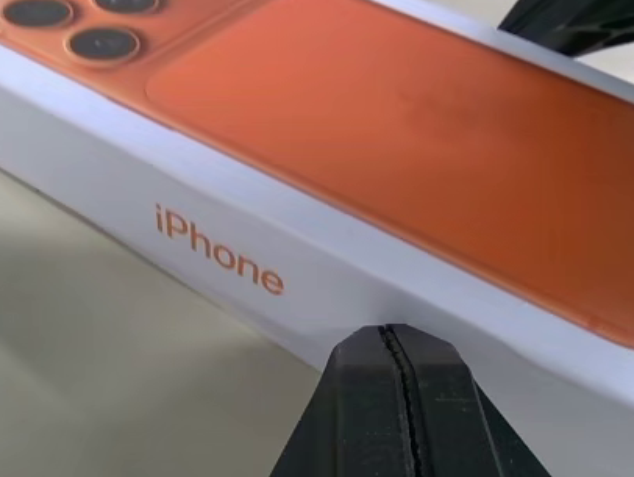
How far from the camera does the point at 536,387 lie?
0.087 metres

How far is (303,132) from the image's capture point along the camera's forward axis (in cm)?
11.3

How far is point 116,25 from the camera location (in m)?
0.133

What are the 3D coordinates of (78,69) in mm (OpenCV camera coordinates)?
(-45, -32, 121)

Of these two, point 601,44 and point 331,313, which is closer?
point 331,313

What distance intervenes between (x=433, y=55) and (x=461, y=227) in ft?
0.184

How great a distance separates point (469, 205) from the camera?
10.4 cm

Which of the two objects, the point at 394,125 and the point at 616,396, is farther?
the point at 394,125

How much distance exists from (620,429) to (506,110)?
0.069 m

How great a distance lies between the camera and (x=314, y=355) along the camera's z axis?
0.117 meters

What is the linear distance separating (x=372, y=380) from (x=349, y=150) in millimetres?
51

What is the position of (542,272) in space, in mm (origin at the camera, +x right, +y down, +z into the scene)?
(35, 5, 96)

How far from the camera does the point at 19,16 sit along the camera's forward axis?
0.432ft

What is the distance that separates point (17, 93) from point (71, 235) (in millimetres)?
35

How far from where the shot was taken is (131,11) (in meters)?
0.137

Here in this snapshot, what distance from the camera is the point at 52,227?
0.460 ft

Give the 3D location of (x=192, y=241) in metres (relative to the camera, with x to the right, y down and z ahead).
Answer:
(-0.022, 0.001, 0.112)

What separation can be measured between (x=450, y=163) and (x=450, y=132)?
10 millimetres

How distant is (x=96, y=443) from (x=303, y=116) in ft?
0.237

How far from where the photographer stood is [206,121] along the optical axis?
11.2 cm

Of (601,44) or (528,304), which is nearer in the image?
(528,304)
